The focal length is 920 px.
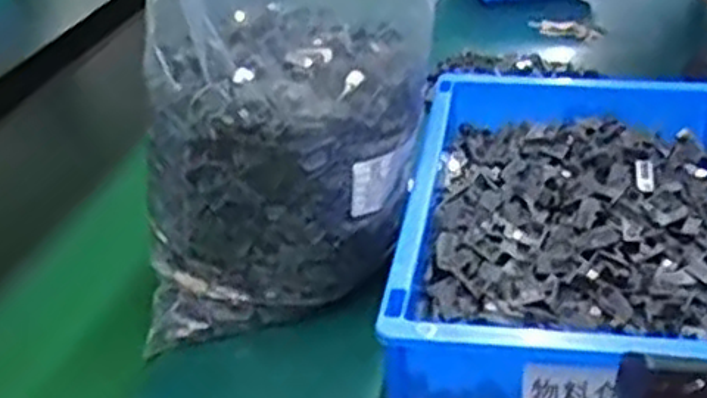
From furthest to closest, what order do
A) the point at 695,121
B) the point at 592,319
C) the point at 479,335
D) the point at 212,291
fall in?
1. the point at 695,121
2. the point at 212,291
3. the point at 592,319
4. the point at 479,335

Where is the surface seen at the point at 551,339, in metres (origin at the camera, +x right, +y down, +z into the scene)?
(0.091, 0.065, 0.421)

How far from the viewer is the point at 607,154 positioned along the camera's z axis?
0.594 metres

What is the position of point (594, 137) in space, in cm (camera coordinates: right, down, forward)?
(16.8, -4.3, 63.5)

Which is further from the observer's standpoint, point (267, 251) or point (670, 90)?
point (670, 90)

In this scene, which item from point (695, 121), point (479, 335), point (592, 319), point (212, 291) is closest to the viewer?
point (479, 335)

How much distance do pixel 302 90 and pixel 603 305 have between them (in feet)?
0.645

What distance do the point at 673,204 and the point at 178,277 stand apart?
30.7 centimetres

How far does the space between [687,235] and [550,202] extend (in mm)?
83

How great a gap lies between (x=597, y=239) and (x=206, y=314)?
22.9 cm

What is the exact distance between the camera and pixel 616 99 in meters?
0.661

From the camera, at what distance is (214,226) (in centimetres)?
50.6

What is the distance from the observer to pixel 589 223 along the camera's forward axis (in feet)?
1.765

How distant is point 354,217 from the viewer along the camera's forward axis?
1.661ft

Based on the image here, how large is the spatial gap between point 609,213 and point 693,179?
0.291 feet

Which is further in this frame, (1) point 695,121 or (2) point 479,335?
(1) point 695,121

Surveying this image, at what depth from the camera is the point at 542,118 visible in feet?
2.194

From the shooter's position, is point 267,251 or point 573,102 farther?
point 573,102

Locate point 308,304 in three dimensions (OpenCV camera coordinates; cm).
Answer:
(-2.6, 6.1, 53.9)

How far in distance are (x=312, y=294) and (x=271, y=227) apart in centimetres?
5.6

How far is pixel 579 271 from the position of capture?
0.504 metres

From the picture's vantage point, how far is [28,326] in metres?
0.682

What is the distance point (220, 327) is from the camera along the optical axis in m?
0.539
